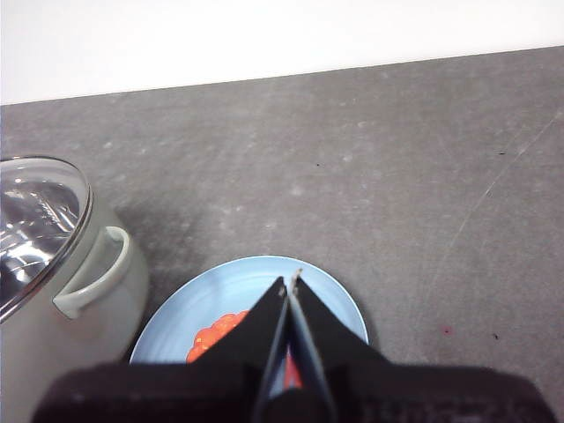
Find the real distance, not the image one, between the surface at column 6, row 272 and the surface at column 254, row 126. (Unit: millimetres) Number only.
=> 380
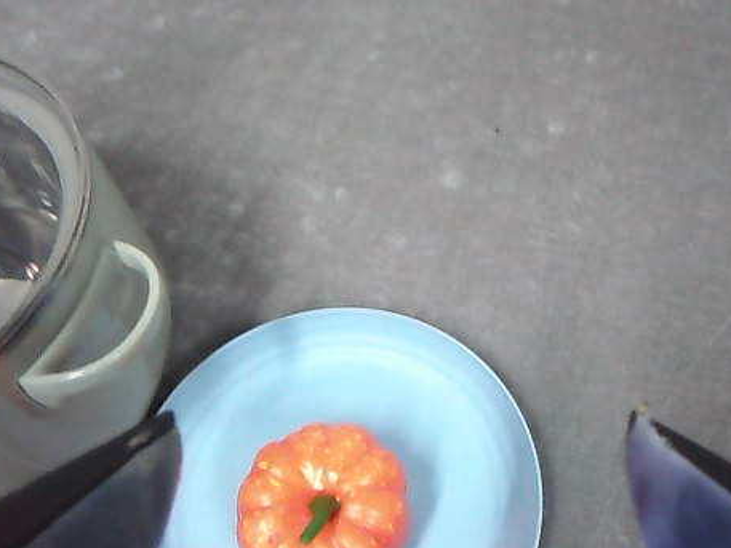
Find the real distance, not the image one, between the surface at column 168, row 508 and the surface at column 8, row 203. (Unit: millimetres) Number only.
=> 344
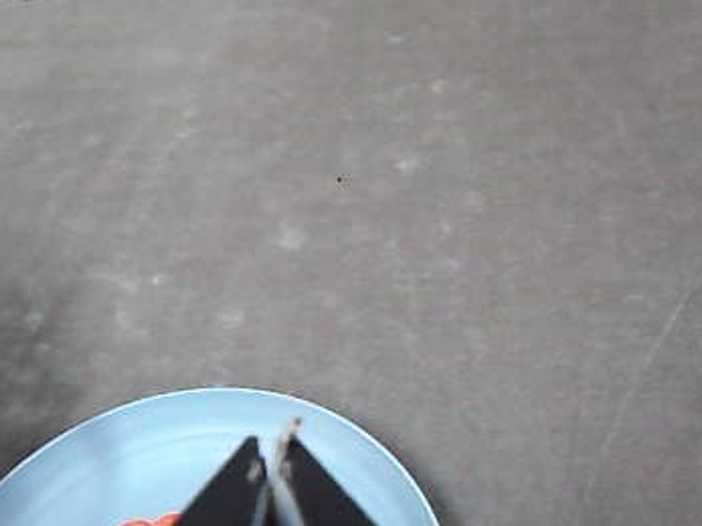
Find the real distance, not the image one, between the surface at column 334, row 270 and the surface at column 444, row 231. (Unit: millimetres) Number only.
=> 62
